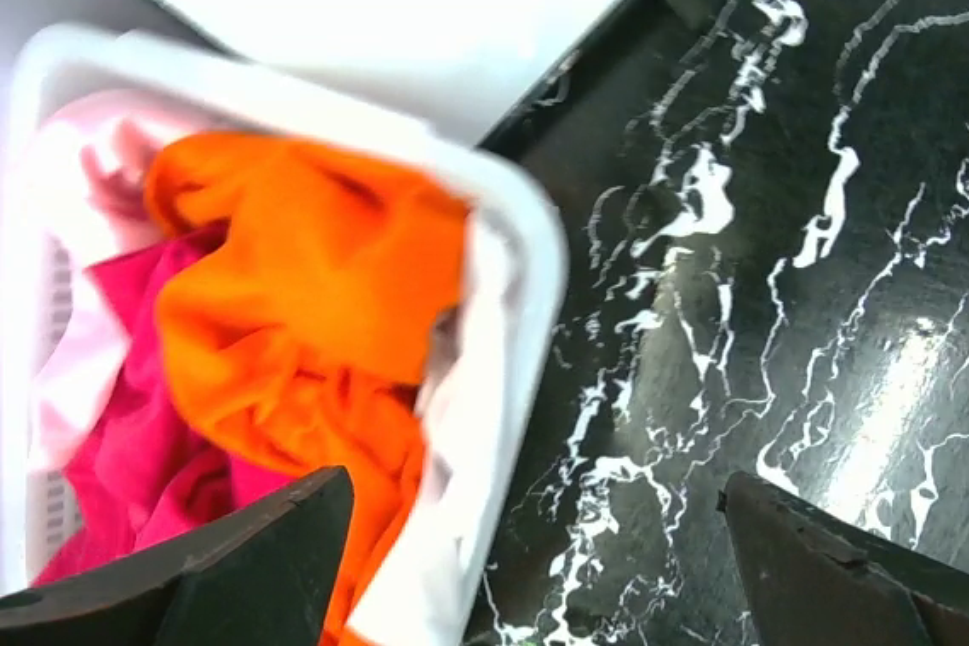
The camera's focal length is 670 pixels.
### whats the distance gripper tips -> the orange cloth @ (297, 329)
about 13.7cm

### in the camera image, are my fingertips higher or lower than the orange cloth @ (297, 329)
lower

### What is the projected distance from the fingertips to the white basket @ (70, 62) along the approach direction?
about 20.2cm

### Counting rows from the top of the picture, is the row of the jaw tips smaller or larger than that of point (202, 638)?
smaller

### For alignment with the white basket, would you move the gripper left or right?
left

